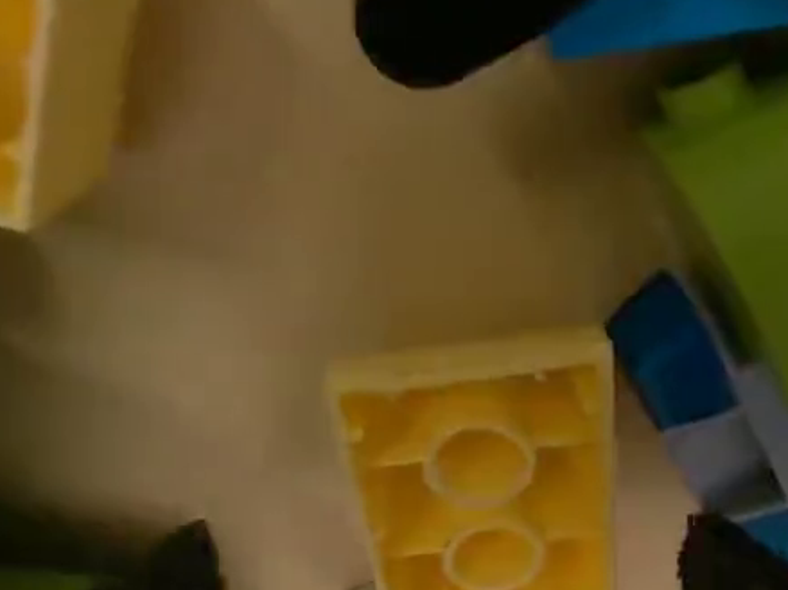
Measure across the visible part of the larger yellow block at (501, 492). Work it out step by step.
True span: about 3.3 cm
Endpoints: (362, 509), (612, 479)
Apparent span = sqrt((612 - 362)^2 + (509 - 479)^2) = 252 px
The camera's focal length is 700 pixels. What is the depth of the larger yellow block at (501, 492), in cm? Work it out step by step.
Distance = focal length * true span / apparent span = 700 * 3.3 / 252 = 9.2 cm
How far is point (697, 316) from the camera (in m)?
0.09
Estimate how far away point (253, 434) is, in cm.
11.3
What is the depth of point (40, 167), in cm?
7.0
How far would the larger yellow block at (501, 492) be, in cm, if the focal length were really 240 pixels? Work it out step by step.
Distance = focal length * true span / apparent span = 240 * 3.3 / 252 = 3.1 cm
